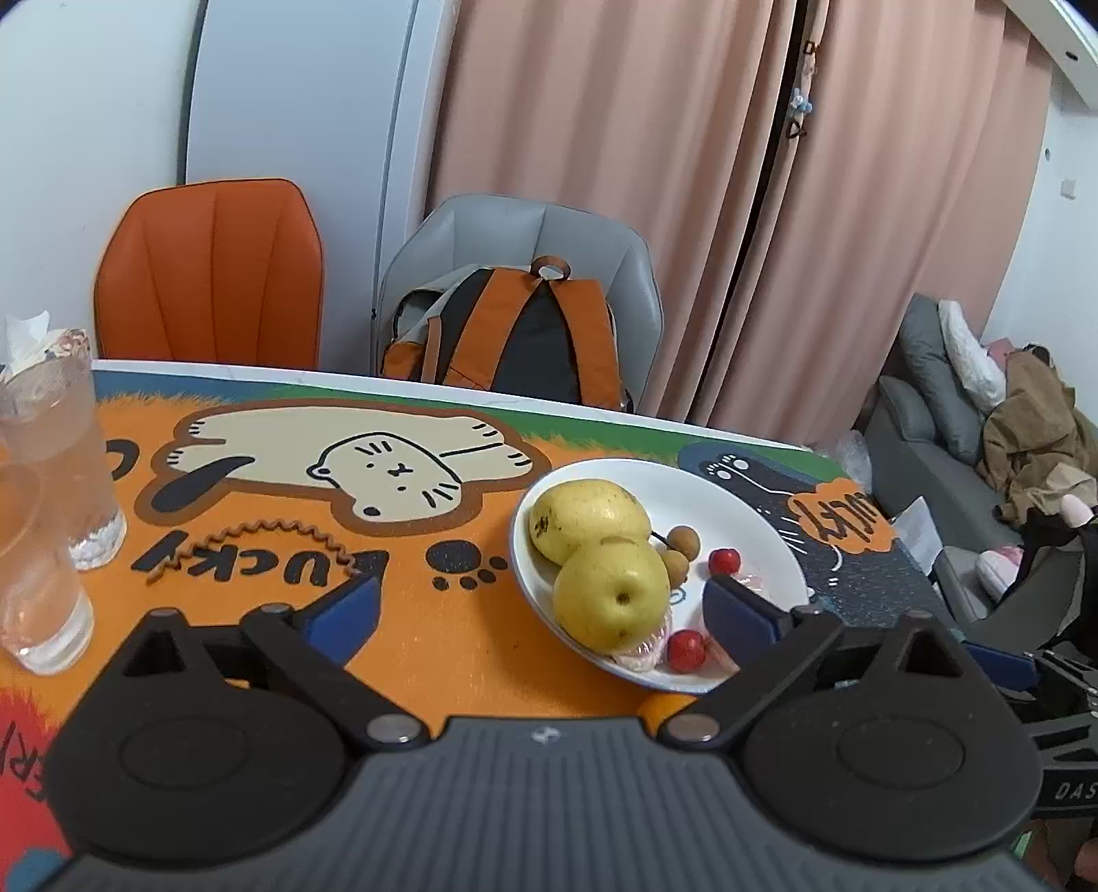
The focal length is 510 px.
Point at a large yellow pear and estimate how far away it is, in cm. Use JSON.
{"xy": [574, 512], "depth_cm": 30.1}
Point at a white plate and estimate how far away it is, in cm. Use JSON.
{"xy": [676, 497], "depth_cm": 39.6}
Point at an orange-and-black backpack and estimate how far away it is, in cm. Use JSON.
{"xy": [520, 333], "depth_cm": 74.9}
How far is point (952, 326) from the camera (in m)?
1.598
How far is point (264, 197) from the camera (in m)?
0.806
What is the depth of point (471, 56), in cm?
109.3
